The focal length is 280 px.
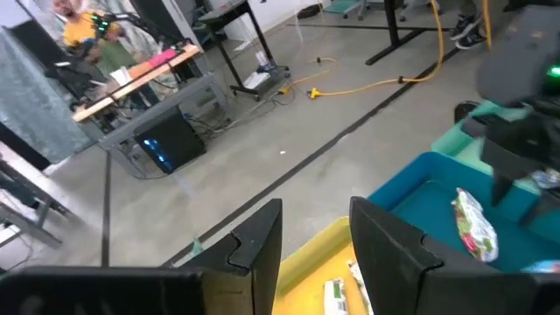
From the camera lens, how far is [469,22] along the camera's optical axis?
100.38 inches

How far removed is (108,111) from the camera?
2700 millimetres

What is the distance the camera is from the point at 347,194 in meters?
1.747

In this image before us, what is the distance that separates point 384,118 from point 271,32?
12.041ft

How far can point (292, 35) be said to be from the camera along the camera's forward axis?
466.1 centimetres

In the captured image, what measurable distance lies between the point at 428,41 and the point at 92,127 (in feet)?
10.972

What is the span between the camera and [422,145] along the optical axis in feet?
5.968

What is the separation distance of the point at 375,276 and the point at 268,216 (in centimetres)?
3.6

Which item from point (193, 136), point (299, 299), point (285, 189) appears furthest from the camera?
point (193, 136)

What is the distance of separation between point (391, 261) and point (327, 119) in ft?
8.078

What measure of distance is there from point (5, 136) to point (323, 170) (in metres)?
4.795

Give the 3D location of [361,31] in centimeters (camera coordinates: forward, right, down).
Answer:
(370.7, 104.1, -168.9)

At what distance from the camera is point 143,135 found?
2.587 m

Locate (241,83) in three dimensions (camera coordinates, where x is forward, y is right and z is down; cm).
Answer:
(332.2, -48.8, -90.0)

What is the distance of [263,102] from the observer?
3.203 m

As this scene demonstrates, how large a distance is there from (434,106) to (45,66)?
5.078 m

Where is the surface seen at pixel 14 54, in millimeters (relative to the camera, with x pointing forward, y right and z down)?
(3835, -3661, -1442)

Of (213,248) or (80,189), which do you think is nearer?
(213,248)

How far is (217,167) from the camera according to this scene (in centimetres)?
257.0

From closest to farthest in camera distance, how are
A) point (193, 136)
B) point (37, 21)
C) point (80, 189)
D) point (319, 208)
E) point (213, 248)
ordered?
point (213, 248) → point (319, 208) → point (193, 136) → point (80, 189) → point (37, 21)

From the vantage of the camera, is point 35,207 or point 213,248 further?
point 35,207

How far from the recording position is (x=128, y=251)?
7.072 feet

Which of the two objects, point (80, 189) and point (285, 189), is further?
point (80, 189)
